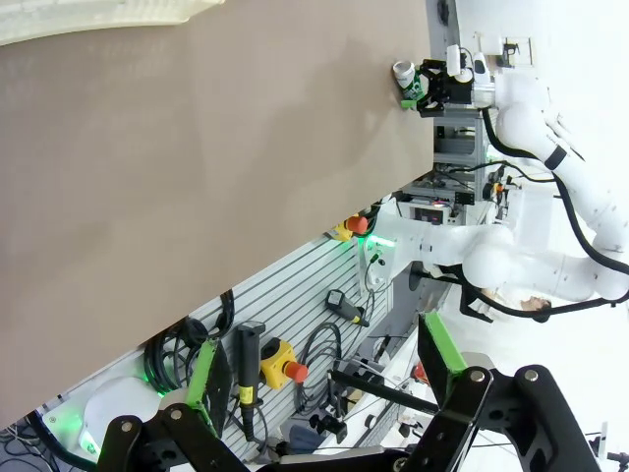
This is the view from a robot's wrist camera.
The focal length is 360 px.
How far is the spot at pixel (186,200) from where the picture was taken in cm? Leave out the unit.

39.7

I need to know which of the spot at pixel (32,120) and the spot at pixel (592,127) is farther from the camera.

spot at pixel (592,127)

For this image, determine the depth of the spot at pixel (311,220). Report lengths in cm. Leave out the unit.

59.2

